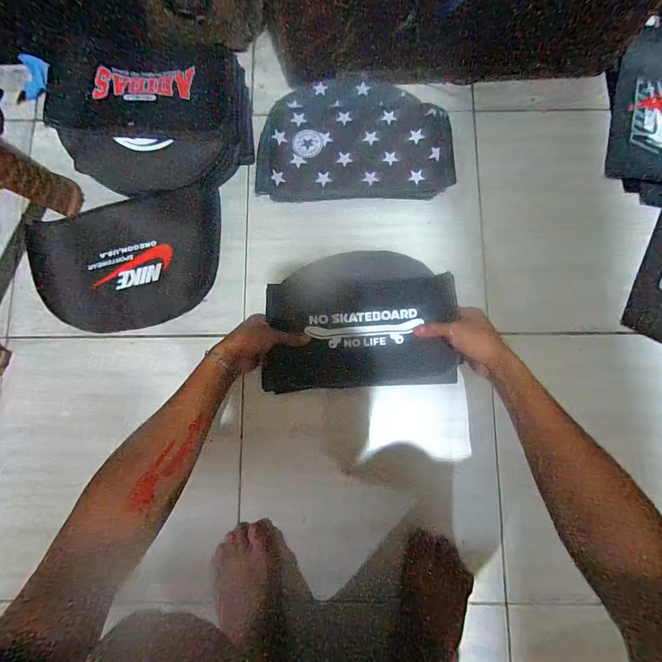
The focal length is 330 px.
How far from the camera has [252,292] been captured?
556 millimetres

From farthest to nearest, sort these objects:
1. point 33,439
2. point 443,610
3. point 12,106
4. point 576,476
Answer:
1. point 12,106
2. point 33,439
3. point 443,610
4. point 576,476

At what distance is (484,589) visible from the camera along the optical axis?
49.0cm

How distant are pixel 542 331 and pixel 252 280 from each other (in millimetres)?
475

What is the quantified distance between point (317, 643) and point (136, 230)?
66.7 centimetres

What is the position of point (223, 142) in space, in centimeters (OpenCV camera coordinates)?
(-18.1, -31.7, 55.9)

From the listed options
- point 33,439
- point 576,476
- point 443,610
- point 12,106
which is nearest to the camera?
point 576,476

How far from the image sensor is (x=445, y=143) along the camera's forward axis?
52.3 centimetres

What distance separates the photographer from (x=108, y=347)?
0.534 m

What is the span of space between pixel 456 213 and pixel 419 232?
73mm

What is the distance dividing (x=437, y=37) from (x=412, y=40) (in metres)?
0.042

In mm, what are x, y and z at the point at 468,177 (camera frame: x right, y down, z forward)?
(238, -266, 572)

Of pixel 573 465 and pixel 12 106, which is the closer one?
pixel 573 465

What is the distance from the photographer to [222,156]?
22.19 inches

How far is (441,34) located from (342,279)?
44.9 centimetres

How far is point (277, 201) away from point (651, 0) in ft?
2.354

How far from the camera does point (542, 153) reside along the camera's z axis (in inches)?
22.17

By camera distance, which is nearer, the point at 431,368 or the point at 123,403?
the point at 431,368

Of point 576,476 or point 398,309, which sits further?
point 398,309

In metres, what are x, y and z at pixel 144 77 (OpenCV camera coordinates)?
(-0.292, -0.398, 0.518)

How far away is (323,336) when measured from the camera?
1.638 ft

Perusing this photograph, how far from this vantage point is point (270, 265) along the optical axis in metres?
0.559

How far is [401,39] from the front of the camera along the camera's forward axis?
561 mm
